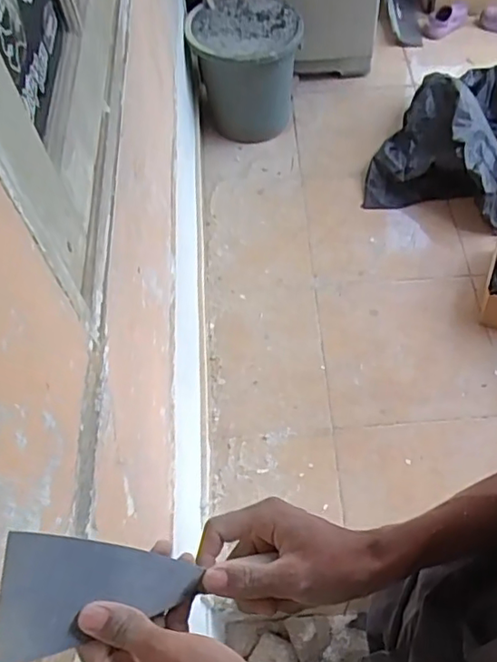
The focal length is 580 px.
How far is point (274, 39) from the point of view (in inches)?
65.18

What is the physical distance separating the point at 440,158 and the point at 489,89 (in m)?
0.33

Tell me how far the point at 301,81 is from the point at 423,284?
0.90m

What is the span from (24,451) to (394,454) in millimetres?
936

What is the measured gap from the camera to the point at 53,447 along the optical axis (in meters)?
0.43

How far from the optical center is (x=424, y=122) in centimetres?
166.8

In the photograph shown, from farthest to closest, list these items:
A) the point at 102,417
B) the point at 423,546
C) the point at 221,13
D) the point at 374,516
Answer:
1. the point at 221,13
2. the point at 374,516
3. the point at 102,417
4. the point at 423,546

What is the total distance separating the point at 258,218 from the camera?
5.373 ft

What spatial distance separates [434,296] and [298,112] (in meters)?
0.82

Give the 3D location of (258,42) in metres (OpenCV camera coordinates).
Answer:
(0.033, -0.768, 1.641)

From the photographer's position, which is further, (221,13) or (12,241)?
(221,13)

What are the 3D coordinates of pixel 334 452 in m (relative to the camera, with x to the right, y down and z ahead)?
(0.181, 0.256, 1.196)

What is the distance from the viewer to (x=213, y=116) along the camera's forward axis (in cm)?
186.2

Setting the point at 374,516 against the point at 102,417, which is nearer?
the point at 102,417

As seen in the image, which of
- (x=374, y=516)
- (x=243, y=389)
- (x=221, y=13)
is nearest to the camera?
(x=374, y=516)

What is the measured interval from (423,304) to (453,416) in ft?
0.99

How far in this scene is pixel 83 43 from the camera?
0.68 m

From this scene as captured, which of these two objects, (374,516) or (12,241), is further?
(374,516)

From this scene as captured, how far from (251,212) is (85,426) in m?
1.22

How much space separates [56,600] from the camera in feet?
1.06

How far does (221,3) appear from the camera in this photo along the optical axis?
5.789 feet

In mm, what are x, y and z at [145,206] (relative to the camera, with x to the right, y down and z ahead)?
(-145, -176, 880)

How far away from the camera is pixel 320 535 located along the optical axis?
1.261 feet
